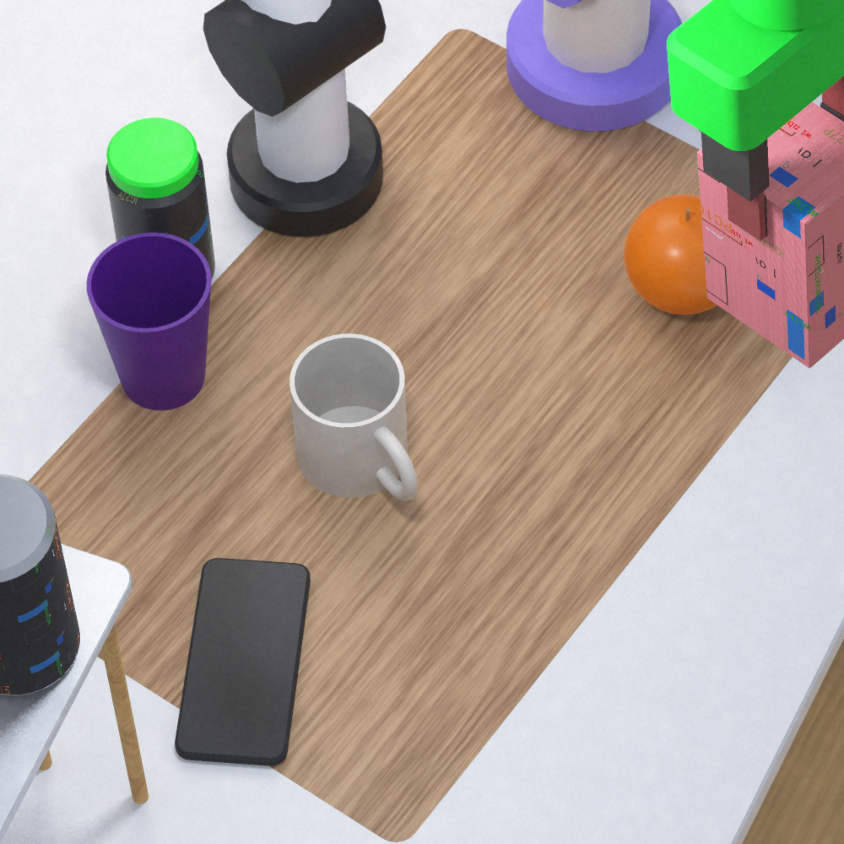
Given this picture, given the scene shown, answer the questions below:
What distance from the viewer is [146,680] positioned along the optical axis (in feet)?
6.282

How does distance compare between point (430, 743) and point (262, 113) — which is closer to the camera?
point (430, 743)

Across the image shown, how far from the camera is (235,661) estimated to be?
1912 mm

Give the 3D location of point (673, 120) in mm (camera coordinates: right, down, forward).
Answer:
(176, -210, 2163)

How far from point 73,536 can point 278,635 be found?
0.509 feet

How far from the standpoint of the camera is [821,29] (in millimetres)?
1523

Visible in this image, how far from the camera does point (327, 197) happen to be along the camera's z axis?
2.085 metres

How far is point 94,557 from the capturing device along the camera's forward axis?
5.600 feet

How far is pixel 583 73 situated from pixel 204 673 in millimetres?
522

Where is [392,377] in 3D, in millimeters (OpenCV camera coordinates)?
(-19, -28, 1973)

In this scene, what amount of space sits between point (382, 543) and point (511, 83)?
0.386 m

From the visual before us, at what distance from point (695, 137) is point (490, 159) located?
0.471 ft

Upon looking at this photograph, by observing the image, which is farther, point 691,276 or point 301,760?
point 691,276

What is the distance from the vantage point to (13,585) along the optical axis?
1566mm

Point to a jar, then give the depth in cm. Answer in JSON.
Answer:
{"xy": [159, 183], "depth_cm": 197.4}

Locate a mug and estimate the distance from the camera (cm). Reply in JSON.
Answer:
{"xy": [352, 418], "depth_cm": 201.9}

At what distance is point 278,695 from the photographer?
1897 mm

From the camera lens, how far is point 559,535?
1.969 meters

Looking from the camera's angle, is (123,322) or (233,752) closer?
(233,752)
